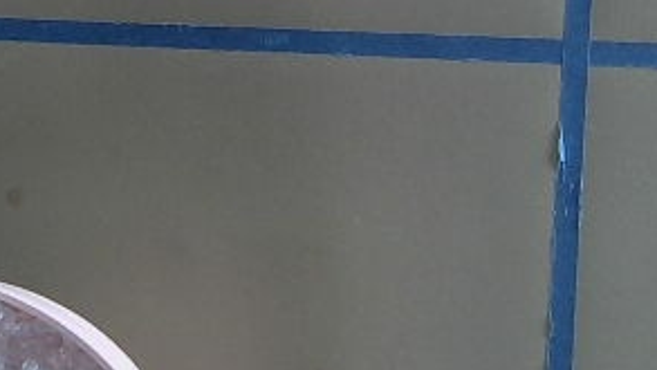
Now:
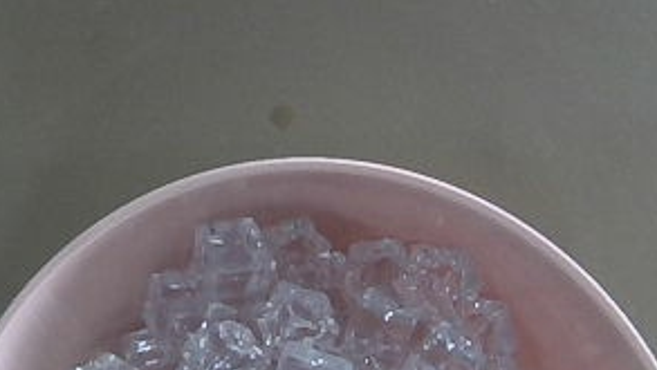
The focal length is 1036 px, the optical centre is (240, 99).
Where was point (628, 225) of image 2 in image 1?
[277, 323]
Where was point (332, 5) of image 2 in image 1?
[66, 109]
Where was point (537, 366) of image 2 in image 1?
out of view
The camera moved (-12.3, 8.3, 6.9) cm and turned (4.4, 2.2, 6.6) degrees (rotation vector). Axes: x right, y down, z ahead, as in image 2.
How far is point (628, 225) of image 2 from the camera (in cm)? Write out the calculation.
Same point in image 1: (277, 323)
Lens distortion: small
With the camera's turn undone = (277, 323) rotated by (-4.4, -2.2, -6.6) degrees = (268, 404)
Parallax in x = 268 − 628 = -360 px
Pixels from centre = 268 − 240 = 28 px
Depth = (focal length × move right − pixels from centre × move ahead) ÷ parallax = (1036 × (-12.3) − 28 × 6.9) ÷ (-360) = (-12742.8 − 193.2) ÷ (-360) = -12936 ÷ (-360) = 35.9 cm
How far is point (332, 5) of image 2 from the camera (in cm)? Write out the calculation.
Same point in image 1: (66, 109)
Lens distortion: small
With the camera's turn undone = (66, 109) rotated by (-4.4, -2.2, -6.6) degrees = (31, 211)
Parallax in x = 31 − 332 = -301 px
Pixels from centre = 31 − 240 = -209 px
Depth = (focal length × move right − pixels from centre × move ahead) ÷ parallax = (1036 × (-12.3) − (-209) × 6.9) ÷ (-301) = (-12742.8 − (-1442.1)) ÷ (-301) = -11300.7 ÷ (-301) = 37.5 cm
